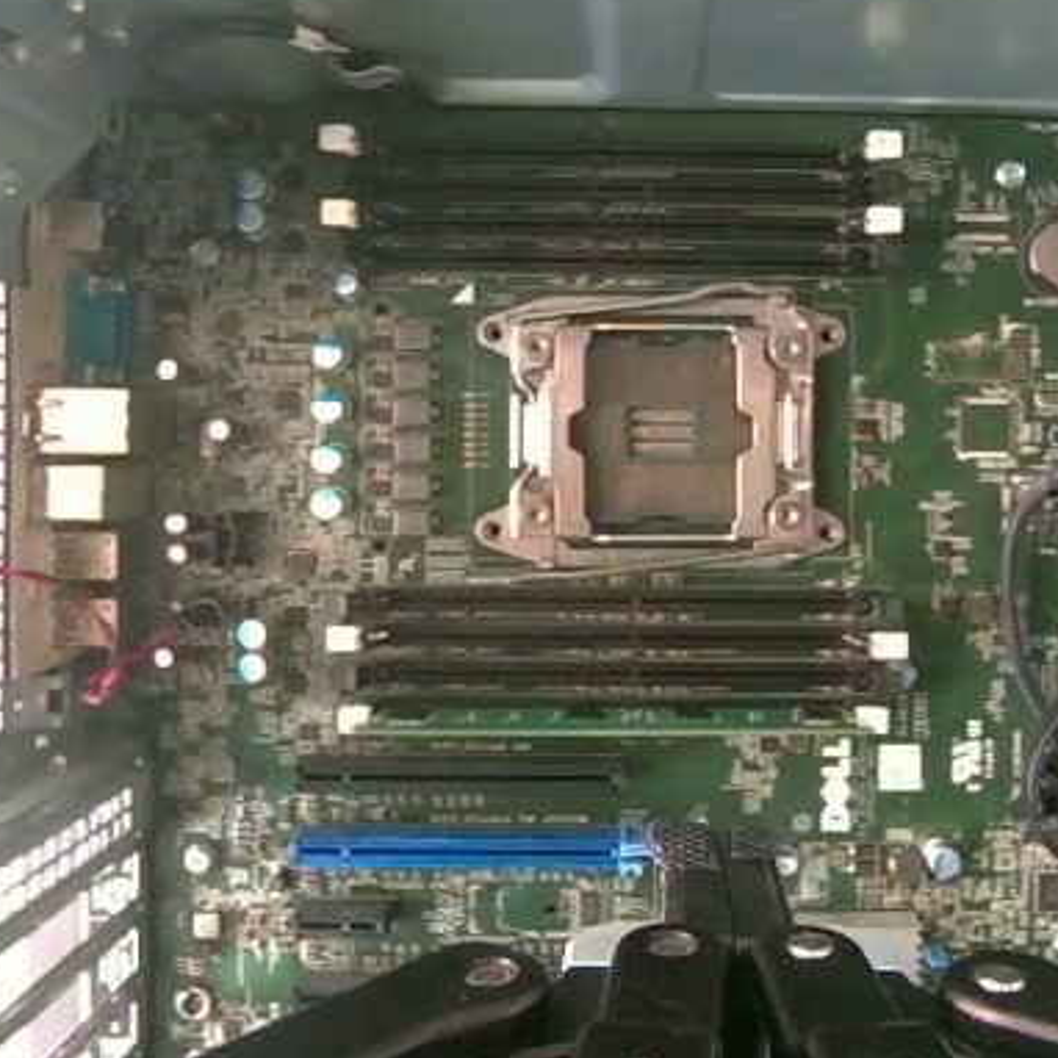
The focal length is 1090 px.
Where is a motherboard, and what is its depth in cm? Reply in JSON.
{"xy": [588, 458], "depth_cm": 30.9}
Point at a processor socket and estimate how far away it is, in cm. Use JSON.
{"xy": [660, 411], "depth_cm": 31.0}
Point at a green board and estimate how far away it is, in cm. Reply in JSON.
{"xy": [970, 378], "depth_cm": 31.4}
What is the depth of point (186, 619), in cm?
30.4
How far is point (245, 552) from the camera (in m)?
0.310
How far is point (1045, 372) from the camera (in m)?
0.315
